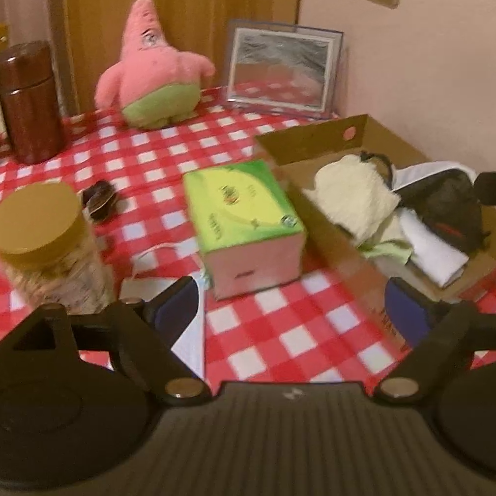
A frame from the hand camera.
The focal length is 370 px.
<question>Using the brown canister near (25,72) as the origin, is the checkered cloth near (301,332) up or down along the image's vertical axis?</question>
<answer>down</answer>
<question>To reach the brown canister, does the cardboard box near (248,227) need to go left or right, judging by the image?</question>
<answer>left</answer>
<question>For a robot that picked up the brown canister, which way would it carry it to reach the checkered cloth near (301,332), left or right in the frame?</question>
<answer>right</answer>
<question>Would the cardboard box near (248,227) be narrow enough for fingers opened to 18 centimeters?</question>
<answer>yes</answer>
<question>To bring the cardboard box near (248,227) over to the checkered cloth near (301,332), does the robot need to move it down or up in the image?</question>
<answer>down</answer>
